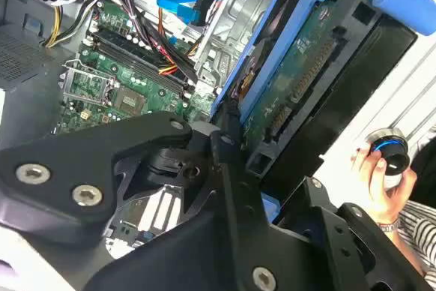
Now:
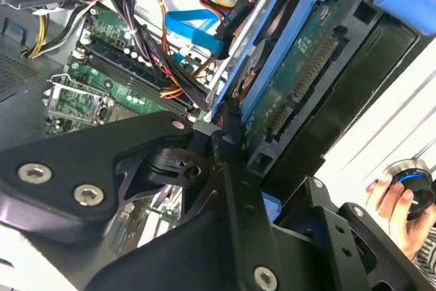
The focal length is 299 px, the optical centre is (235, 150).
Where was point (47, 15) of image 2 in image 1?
[61, 8]
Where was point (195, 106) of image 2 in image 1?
[189, 83]
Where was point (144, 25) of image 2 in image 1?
[143, 12]
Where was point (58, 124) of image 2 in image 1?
[71, 105]
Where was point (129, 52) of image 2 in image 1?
[131, 38]
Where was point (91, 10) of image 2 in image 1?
[98, 3]
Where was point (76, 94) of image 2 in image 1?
[86, 77]
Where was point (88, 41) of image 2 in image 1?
[96, 29]
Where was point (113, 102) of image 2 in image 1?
[119, 84]
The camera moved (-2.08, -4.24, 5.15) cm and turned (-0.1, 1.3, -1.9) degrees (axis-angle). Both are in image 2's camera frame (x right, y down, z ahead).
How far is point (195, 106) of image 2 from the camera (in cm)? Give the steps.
Match in image 1: (189, 83)
Lens distortion: small
Corrected for the turn = (189, 83) rotated by (0.1, -1.3, 1.9) degrees = (184, 81)
Shift in y = 81 − 106 = -25 px
Pixels from centre = 81 − 150 = -69 px
Depth = (focal length × move down − pixels from centre × move ahead) / shift = (299 × (-4.24) − (-69) × 5.15) / (-25) = (-1267.76 − (-355.35)) / (-25) = -912.41 / (-25) = 36.5 cm
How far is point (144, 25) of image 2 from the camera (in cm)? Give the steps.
Match in image 1: (143, 12)
Lens distortion: small
Corrected for the turn = (143, 12) rotated by (0.1, -1.3, 1.9) degrees = (140, 7)
Shift in y = 7 − 25 = -18 px
Pixels from centre = 7 − 150 = -143 px
Depth = (focal length × move down − pixels from centre × move ahead) / shift = (299 × (-4.24) − (-143) × 5.15) / (-18) = (-1267.76 − (-736.45)) / (-18) = -531.31 / (-18) = 29.5 cm
